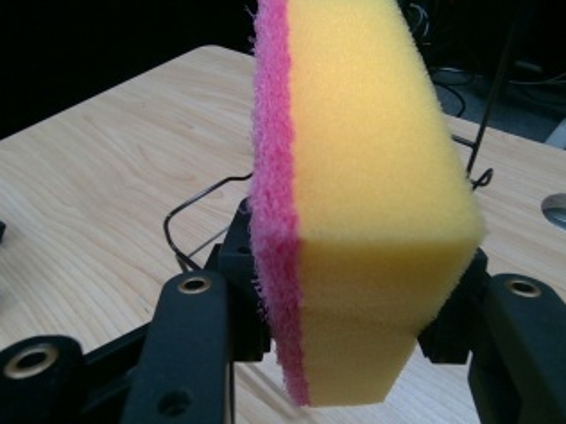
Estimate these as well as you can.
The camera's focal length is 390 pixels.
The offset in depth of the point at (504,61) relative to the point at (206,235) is -98 mm.
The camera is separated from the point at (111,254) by 324 mm.
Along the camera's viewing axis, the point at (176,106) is 490 mm out.
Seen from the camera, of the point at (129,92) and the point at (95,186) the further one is the point at (129,92).
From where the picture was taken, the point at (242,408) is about 226 mm away.
